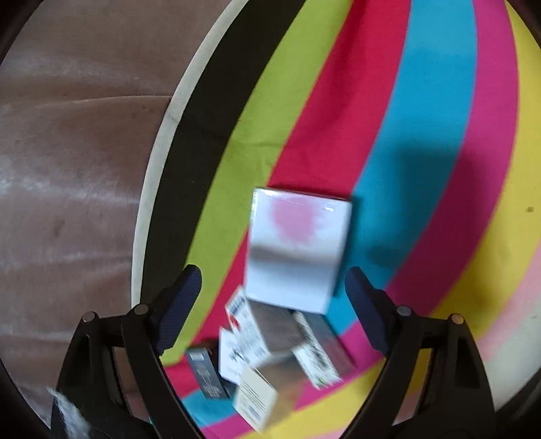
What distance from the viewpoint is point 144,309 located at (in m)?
0.069

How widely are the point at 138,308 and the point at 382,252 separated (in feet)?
0.458

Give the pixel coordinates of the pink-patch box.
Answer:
[298,247]

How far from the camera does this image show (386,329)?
63mm

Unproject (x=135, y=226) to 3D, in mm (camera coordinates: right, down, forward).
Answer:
(-205, 17, 263)

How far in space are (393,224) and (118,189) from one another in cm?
33.6

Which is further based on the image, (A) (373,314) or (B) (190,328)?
(B) (190,328)

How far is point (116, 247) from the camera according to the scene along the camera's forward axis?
241mm

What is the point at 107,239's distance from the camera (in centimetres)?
23.2

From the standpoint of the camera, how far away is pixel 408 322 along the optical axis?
61mm

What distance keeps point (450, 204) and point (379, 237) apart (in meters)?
0.053

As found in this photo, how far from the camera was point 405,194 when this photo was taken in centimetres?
11.2

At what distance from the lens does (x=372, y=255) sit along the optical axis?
4.94 inches

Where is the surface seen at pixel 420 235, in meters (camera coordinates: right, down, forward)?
(0.090, 0.013, 0.102)

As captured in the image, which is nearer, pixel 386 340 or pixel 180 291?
pixel 386 340

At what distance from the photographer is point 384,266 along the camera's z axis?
11.8cm

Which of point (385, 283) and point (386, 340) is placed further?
point (385, 283)
